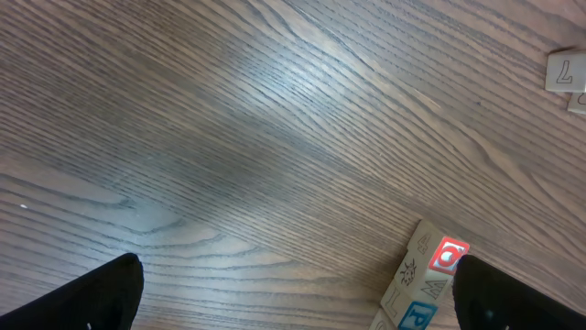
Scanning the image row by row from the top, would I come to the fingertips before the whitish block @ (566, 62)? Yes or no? No.
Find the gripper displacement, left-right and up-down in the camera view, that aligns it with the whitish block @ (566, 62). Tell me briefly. 21.1 centimetres right and 4.3 centimetres up.
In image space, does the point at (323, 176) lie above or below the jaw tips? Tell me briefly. In the photo, the point at (323, 176) is above the jaw tips.
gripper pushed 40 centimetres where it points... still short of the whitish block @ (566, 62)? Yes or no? No.
